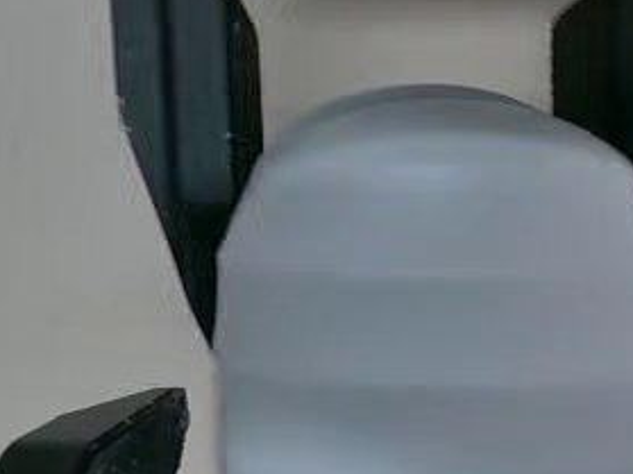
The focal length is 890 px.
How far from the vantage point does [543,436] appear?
8.0 cm

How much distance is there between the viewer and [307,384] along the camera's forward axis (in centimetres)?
8.9

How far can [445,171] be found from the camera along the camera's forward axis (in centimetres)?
8.6

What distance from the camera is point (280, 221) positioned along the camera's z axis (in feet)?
0.321

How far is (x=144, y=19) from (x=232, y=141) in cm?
1.9

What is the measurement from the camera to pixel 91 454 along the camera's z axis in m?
0.074

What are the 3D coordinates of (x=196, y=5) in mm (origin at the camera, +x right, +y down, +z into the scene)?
(-15, -29, 119)

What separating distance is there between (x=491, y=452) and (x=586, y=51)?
0.223 feet

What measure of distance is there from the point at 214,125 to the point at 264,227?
2.5 cm

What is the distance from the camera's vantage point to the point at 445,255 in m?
0.084

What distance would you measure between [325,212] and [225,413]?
0.083ft

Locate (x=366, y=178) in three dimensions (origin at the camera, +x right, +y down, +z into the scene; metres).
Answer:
(0.005, -0.006, 0.091)

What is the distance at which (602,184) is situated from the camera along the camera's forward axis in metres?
0.087

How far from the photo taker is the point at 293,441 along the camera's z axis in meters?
0.090

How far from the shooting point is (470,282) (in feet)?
0.270

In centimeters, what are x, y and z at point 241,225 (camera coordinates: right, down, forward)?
(-0.8, -0.1, 10.3)

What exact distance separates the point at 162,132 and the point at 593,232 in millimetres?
59
